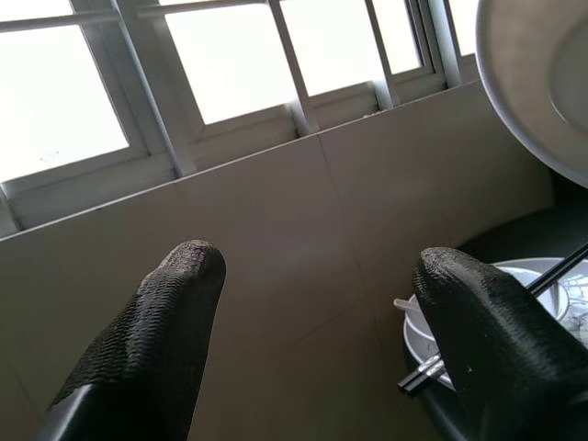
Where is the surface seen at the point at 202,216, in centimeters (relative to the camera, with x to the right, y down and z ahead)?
(-10.2, -0.4, 40.8)

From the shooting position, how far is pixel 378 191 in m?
0.539

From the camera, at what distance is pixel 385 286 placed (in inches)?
21.51

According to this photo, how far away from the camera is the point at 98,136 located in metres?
0.433

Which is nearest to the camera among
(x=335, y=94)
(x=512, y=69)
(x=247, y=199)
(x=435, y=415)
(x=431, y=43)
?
(x=512, y=69)

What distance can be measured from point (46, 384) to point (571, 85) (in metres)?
0.438

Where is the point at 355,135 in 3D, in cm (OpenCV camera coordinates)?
(8.0, -11.6, 51.6)

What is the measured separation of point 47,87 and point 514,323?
0.489 metres

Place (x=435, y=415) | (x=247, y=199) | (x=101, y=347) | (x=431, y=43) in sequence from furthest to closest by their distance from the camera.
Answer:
(x=431, y=43)
(x=247, y=199)
(x=435, y=415)
(x=101, y=347)

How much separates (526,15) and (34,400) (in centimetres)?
44.9

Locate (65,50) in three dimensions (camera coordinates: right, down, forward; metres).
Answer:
(-0.255, -0.188, 0.412)

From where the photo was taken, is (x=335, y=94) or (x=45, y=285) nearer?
(x=45, y=285)

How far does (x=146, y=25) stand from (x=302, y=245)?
1.069 feet

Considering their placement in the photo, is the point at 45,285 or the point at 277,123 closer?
the point at 45,285

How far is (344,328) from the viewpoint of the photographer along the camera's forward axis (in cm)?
51.2

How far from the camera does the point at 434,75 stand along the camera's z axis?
745mm

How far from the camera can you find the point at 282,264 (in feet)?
1.513

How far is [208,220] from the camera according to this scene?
411 mm

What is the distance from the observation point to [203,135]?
1.612 ft

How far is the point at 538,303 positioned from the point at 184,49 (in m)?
0.505

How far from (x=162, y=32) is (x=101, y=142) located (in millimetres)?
155

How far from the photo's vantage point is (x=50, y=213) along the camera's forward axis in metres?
0.405

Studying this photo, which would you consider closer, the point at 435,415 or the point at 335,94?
the point at 435,415
